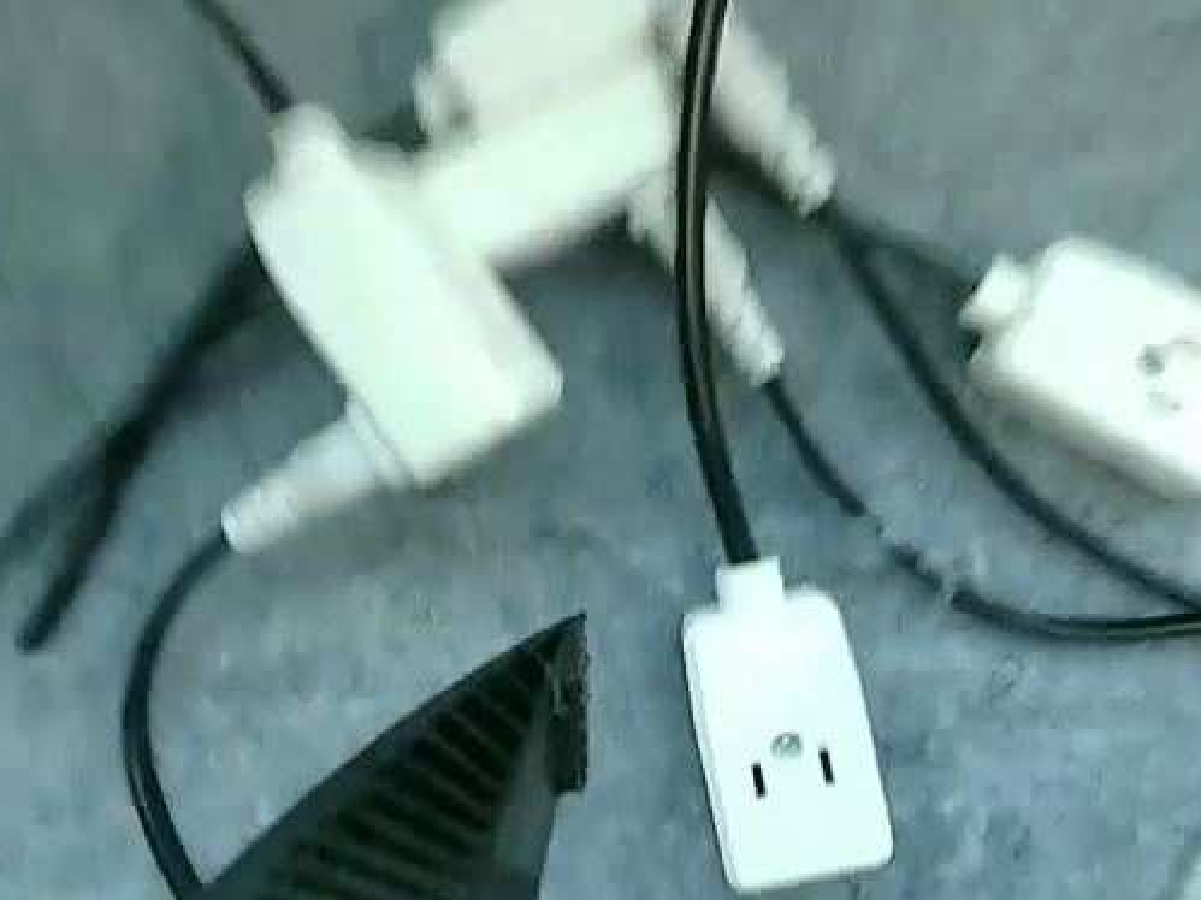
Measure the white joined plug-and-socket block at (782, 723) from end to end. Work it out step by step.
True span ≈ 5.4 cm
Edge pixels: (749, 564), (815, 882)
Span in the image = √((815 − 749)² + (882 − 564)²) = 325 px
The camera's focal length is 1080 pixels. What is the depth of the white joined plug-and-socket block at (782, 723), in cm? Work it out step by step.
Depth = focal length × true span / span in the image = 1080 × 5.4 / 325 = 17.9 cm
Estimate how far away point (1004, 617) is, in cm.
19.3
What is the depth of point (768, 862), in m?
0.182
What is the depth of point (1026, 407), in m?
0.191
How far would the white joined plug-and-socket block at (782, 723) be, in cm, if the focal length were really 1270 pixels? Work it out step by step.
Depth = focal length × true span / span in the image = 1270 × 5.4 / 325 = 21.1 cm
